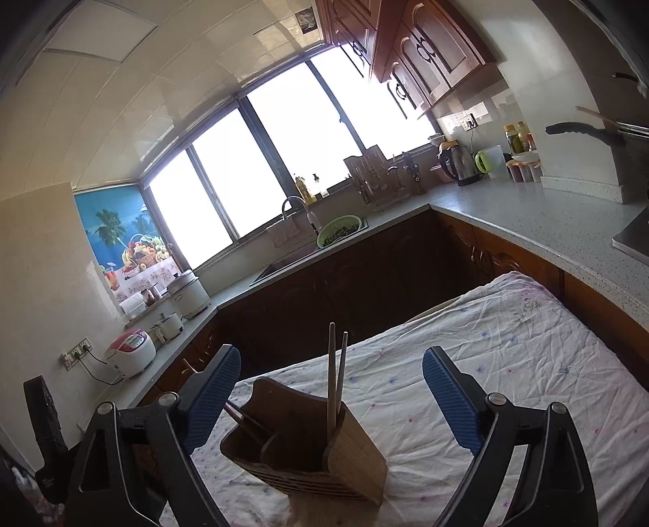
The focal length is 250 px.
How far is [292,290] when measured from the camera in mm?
1423

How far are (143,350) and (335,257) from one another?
1.175 metres

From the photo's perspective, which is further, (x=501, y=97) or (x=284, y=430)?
(x=501, y=97)

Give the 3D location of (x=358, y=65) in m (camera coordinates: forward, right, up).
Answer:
(1.289, 0.207, 1.524)

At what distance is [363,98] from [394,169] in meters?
0.795

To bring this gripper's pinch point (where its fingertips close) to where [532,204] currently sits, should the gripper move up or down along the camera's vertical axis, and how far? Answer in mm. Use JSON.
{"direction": "up", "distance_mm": 257}

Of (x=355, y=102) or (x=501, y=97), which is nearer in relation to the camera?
(x=501, y=97)

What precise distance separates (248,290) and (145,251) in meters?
1.290

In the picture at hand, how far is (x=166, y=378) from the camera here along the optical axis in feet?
3.107

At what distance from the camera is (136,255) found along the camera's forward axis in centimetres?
170.3

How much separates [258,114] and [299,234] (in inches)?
45.31

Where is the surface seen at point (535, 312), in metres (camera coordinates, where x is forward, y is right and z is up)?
(0.312, 0.347, -0.058)

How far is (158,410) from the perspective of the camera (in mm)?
60

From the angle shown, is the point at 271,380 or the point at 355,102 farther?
the point at 355,102

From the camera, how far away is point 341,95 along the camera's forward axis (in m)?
1.629

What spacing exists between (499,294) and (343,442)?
15.81 inches

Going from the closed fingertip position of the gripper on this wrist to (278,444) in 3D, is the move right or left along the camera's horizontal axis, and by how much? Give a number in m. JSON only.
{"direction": "left", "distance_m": 0.052}

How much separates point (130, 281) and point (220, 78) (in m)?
1.760

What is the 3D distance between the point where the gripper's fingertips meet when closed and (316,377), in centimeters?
39.3

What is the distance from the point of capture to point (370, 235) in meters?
1.264

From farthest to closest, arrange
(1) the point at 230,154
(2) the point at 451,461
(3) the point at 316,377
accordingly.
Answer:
(1) the point at 230,154
(3) the point at 316,377
(2) the point at 451,461

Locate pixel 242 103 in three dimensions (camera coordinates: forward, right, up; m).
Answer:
(1.679, -0.757, 1.511)

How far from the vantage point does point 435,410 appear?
286mm

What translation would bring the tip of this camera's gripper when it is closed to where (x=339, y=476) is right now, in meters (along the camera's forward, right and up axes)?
(0.033, 0.007, -0.131)

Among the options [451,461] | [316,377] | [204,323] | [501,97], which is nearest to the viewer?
[451,461]

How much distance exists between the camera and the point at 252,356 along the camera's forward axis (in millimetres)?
1639

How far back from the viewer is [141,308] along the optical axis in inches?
57.76
